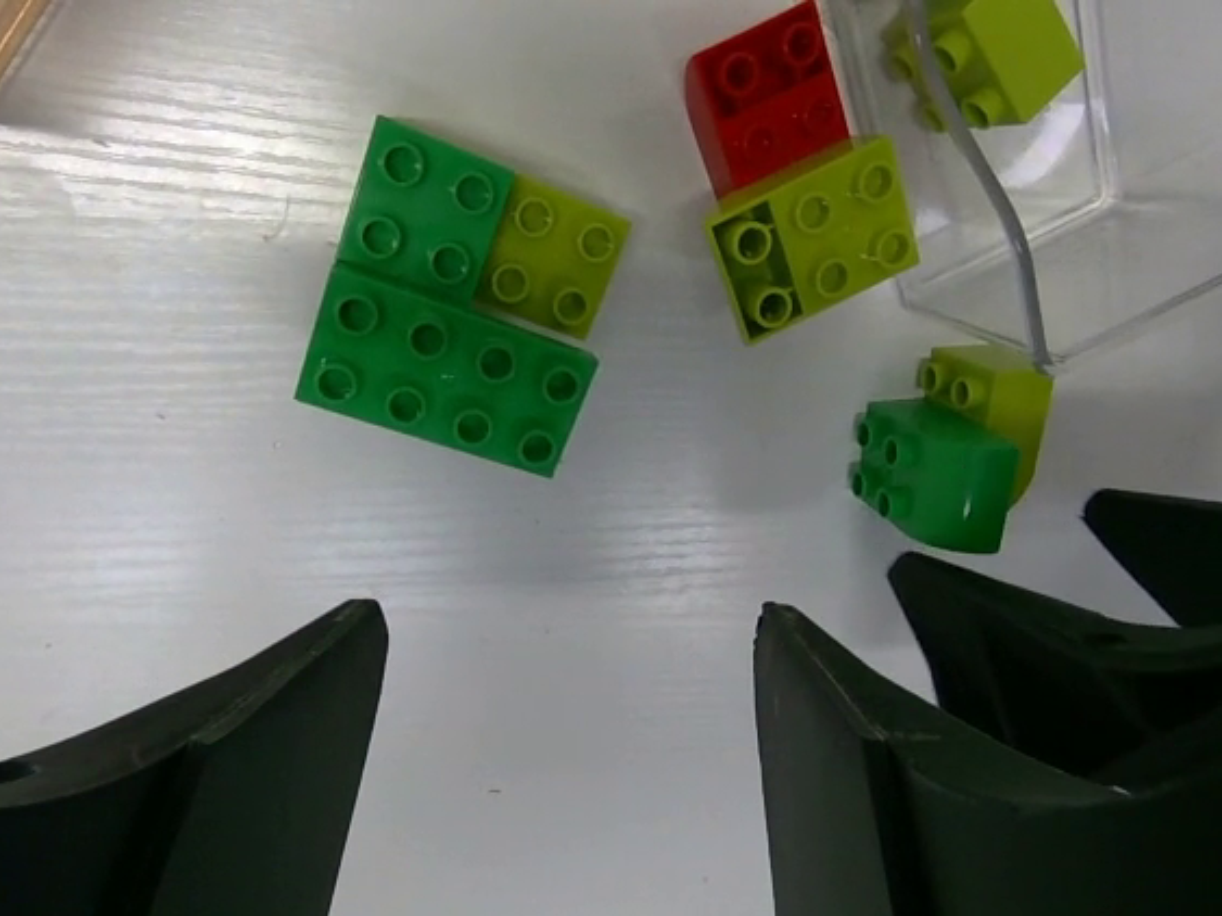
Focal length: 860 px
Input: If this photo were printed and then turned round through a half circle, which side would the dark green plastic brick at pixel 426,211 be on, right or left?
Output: right
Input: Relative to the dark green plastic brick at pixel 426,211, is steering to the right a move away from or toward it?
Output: away from
